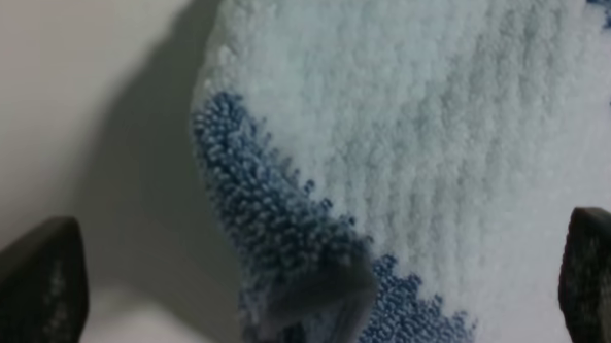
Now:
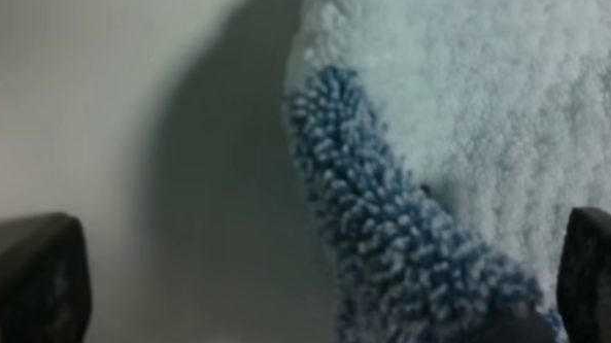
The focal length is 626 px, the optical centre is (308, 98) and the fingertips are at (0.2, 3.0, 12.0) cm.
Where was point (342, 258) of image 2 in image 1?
[227, 229]
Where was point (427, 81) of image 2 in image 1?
[306, 101]
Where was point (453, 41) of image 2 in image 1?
[325, 71]
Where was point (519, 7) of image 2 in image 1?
[374, 46]
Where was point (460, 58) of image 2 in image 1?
[331, 83]
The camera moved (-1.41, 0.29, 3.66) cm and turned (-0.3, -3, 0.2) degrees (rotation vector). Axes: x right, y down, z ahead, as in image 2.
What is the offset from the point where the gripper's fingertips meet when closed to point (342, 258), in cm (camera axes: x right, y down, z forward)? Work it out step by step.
Match in image 1: (227, 229)
Lens distortion: small
Corrected for the turn = (227, 229) rotated by (0.3, 3, -0.2) degrees = (261, 225)
Parallax in x = 261 - 342 = -81 px
Pixels from centre = 261 - 308 = -47 px
Depth = (focal length * move right - pixels from centre * move ahead) / parallax = (626 * (-1.41) - (-47) * 3.66) / (-81) = (-882.66 - (-172.02)) / (-81) = -710.64 / (-81) = 8.8 cm
Right of the camera = (x - centre x) * depth / focal length = (342 - 308) * 8.8 / 626 = 0.5 cm
Down from the camera = (y - centre y) * depth / focal length = (258 - 98) * 8.8 / 626 = 2.2 cm
Offset = (right, down, depth) - fingertips = (0.5, 2.2, 8.8) - (0.2, 3.0, 12.0) = (0.3, -0.8, -3.2) cm
Between the fingers? no
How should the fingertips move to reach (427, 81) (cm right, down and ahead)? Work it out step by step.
Match in image 1: (306, 101)
Lens distortion: small
Corrected for the turn = (306, 101) rotated by (0.3, 3, -0.2) degrees = (339, 98)
Parallax in x = 339 - 427 = -88 px
Pixels from centre = 339 - 308 = 31 px
Depth = (focal length * move right - pixels from centre * move ahead) / parallax = (626 * (-1.41) - 31 * 3.66) / (-88) = (-882.66 - 113.46) / (-88) = -996.12 / (-88) = 11.3 cm
Right of the camera = (x - centre x) * depth / focal length = (427 - 308) * 11.3 / 626 = 2.1 cm
Down from the camera = (y - centre y) * depth / focal length = (81 - 98) * 11.3 / 626 = -0.3 cm
Offset = (right, down, depth) - fingertips = (2.1, -0.3, 11.3) - (0.2, 3.0, 12.0) = (1.9, -3.3, -0.7) cm
Between the fingers? no
